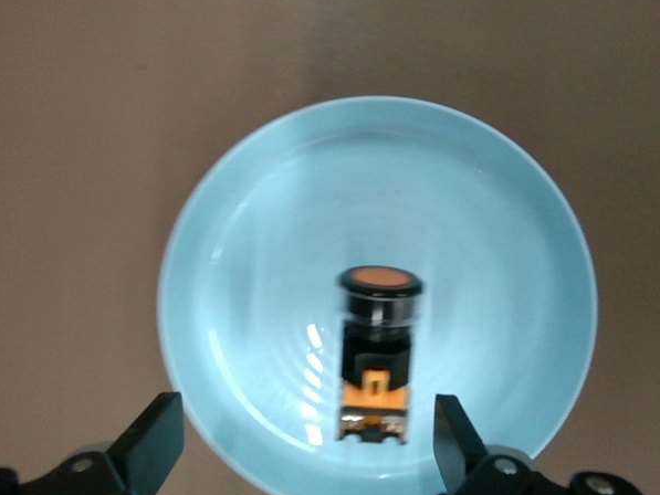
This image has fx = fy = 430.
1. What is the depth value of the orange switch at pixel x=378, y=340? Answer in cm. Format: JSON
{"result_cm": 16.6}
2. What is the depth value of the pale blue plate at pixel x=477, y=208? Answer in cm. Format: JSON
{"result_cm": 18.6}
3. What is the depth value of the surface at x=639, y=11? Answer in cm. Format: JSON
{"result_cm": 18.3}
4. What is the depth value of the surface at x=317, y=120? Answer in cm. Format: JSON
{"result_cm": 18.1}
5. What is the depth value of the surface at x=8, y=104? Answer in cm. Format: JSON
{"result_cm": 20.5}
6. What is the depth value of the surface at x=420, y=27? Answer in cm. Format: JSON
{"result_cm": 19.0}
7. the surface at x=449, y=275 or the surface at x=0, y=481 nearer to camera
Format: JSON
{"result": "surface at x=0, y=481"}
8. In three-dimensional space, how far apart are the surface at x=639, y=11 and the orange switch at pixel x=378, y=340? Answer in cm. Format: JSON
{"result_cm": 17.9}
